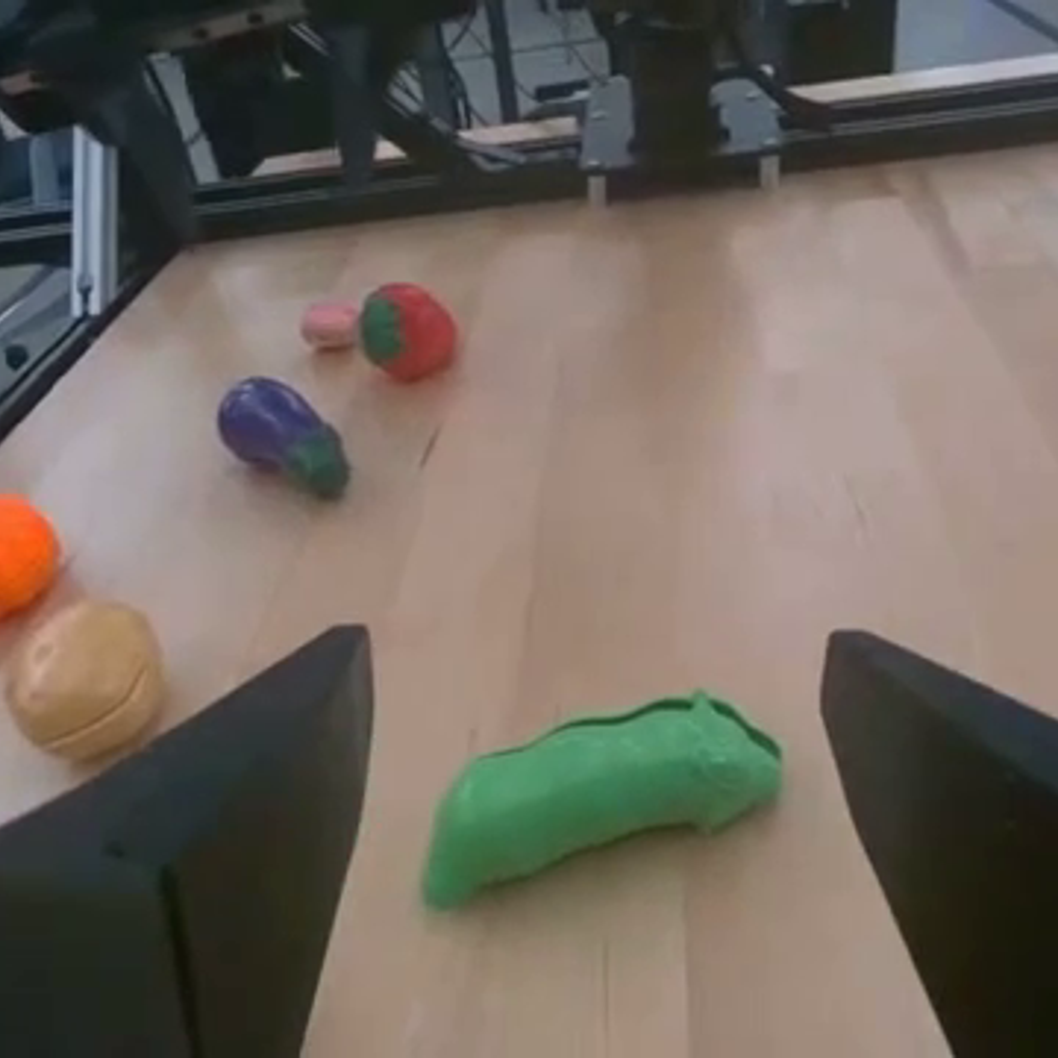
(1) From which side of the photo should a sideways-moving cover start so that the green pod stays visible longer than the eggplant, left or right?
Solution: left
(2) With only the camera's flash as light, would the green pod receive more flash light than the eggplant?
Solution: yes
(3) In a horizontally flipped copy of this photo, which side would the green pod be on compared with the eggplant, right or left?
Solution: left
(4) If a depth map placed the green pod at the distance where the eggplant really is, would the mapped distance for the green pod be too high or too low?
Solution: too high
